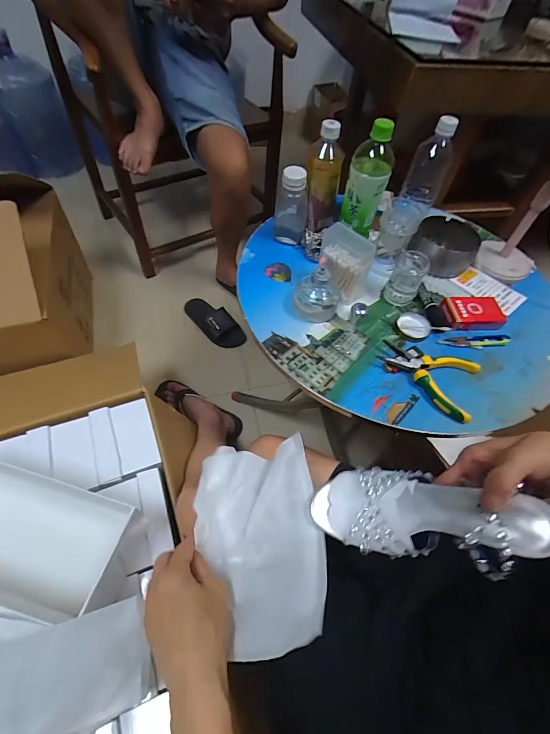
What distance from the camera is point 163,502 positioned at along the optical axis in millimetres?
559

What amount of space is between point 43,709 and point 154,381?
882 mm

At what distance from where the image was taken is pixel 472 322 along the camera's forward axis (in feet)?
1.858

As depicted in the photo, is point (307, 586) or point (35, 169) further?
point (35, 169)

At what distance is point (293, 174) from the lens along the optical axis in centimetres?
57.2

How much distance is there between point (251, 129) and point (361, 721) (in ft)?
4.444

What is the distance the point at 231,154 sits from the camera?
887mm

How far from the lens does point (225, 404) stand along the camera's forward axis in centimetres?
100.5

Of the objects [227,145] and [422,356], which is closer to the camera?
[422,356]

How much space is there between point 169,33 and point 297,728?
4.492ft

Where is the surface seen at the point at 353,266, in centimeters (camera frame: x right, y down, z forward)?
(12.0, -15.3, 53.0)

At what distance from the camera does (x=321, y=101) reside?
2028mm

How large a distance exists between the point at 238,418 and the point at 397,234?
620 mm

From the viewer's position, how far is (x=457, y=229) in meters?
0.685

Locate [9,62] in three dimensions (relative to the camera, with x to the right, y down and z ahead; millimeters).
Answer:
(-990, -1135, 1292)

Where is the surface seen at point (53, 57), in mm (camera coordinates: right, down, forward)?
(-653, -911, 1022)

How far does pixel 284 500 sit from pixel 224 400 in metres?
0.623

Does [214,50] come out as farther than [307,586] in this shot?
Yes

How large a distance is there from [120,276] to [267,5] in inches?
39.28

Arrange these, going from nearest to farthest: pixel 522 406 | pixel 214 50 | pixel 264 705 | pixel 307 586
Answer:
pixel 307 586 < pixel 264 705 < pixel 522 406 < pixel 214 50

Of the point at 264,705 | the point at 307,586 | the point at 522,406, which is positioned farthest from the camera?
the point at 522,406

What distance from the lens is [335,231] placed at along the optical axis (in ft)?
1.793

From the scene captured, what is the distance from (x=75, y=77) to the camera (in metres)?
1.476
